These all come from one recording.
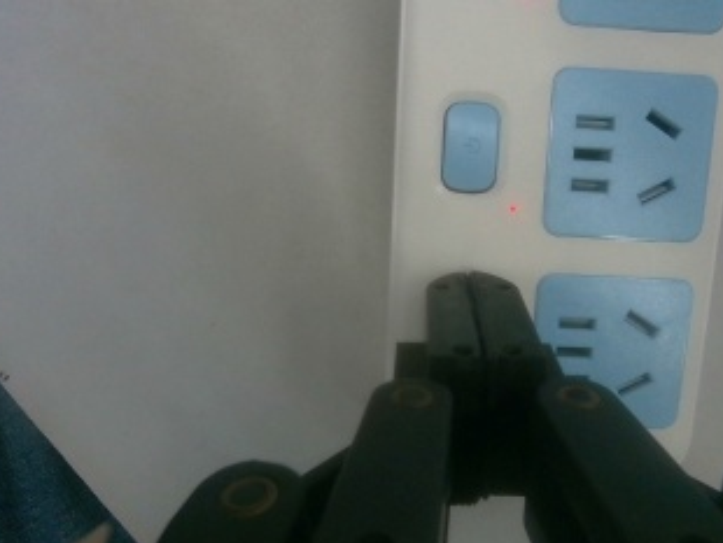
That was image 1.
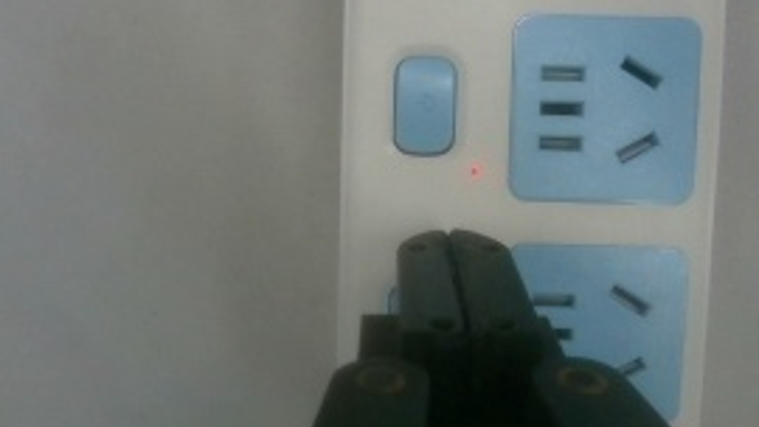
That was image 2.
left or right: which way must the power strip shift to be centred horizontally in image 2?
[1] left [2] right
[1] left
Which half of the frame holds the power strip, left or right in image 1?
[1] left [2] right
[2] right
